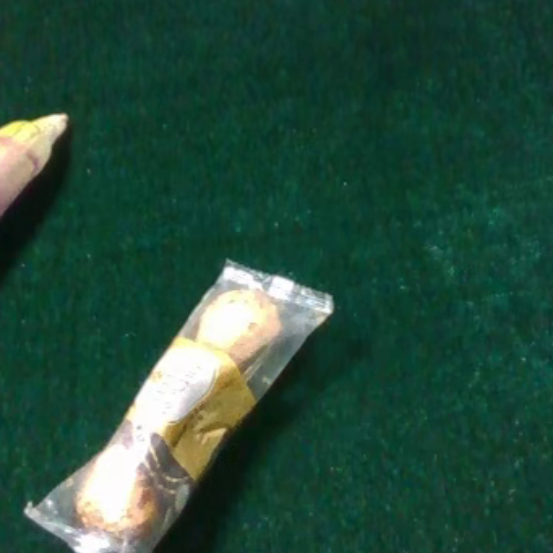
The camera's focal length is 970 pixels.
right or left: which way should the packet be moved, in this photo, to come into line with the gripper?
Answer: right
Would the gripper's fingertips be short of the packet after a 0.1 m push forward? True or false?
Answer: True
